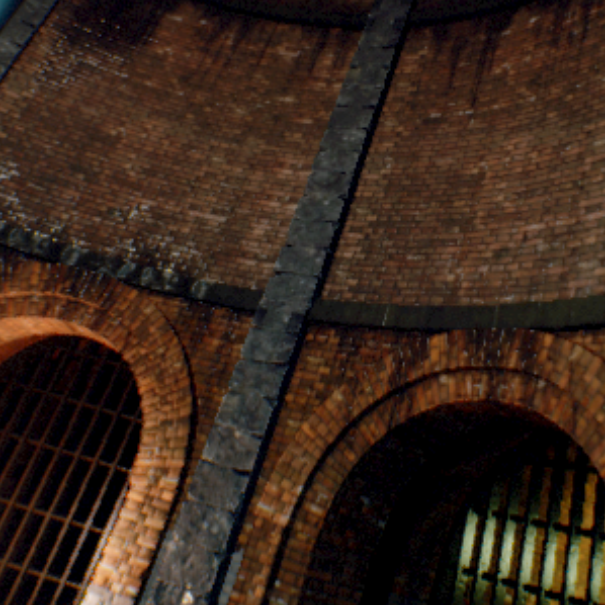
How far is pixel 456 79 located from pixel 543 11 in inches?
59.3

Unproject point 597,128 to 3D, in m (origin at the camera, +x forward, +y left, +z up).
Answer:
(6.48, -3.21, 1.89)

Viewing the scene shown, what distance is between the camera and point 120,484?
19891mm

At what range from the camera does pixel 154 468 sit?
313 inches

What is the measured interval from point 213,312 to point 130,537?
102 inches

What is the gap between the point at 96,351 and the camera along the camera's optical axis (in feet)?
42.5

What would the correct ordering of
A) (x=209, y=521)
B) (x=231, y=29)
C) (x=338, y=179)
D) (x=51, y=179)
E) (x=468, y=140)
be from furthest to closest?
1. (x=231, y=29)
2. (x=51, y=179)
3. (x=338, y=179)
4. (x=468, y=140)
5. (x=209, y=521)

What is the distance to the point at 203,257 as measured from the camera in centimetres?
902

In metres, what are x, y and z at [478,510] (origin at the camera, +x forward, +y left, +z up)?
(9.10, -2.42, -2.72)

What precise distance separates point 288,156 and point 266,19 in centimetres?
291

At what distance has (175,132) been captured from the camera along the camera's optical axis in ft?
32.2

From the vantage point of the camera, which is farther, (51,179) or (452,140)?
(51,179)

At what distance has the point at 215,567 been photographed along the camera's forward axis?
7.16 metres

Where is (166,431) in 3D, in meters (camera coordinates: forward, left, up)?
(8.07, 1.49, -1.39)

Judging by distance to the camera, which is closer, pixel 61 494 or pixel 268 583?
pixel 268 583

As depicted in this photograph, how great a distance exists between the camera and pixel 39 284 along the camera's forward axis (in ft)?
29.4

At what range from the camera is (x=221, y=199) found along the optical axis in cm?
932

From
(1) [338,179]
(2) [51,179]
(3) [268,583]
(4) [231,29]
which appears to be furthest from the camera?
(4) [231,29]

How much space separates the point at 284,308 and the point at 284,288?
276 millimetres

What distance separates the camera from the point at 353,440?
7148mm

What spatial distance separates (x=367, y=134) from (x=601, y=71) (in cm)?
322

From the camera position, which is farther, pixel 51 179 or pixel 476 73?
pixel 51 179

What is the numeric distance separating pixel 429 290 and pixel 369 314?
2.50 ft
